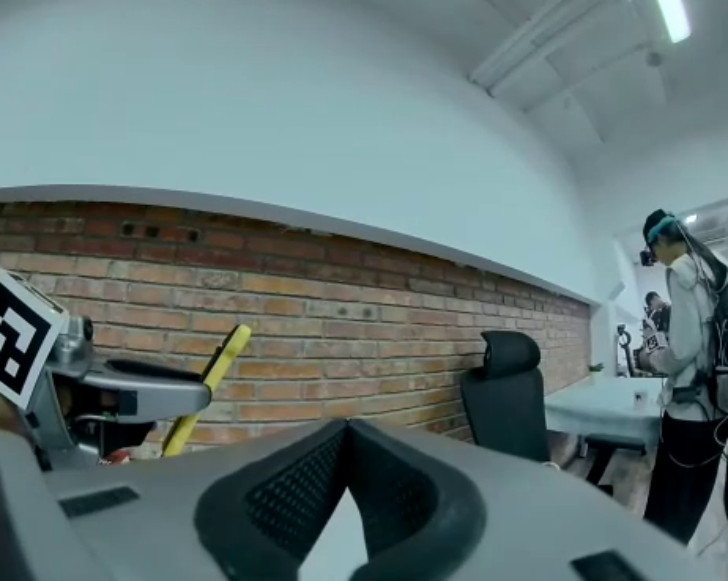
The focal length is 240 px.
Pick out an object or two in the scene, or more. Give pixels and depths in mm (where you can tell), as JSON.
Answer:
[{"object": "black chair", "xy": [506, 394], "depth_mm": 742}, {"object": "person", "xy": [692, 394]}, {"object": "knife", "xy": [226, 356]}]

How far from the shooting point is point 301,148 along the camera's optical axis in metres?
0.58

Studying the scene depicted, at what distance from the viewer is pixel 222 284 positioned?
559mm

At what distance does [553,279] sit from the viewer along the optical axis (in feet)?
3.70

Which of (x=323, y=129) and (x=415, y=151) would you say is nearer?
(x=323, y=129)

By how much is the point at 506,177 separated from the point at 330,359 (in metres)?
1.21

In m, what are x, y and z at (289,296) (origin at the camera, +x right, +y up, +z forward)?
(-0.205, -0.017, 0.633)

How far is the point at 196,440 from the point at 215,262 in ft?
1.53

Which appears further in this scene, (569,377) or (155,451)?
(569,377)

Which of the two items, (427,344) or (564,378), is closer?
(427,344)

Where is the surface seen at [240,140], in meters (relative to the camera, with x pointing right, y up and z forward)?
(-0.309, 0.383, 0.504)

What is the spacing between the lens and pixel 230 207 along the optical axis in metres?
0.51

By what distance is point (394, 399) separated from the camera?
28.59 inches

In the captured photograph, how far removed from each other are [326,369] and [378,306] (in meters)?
0.25

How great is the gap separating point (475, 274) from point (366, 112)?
0.77m

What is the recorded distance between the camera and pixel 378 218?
647mm

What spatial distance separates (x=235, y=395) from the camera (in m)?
0.53

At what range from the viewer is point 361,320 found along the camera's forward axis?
0.72 m
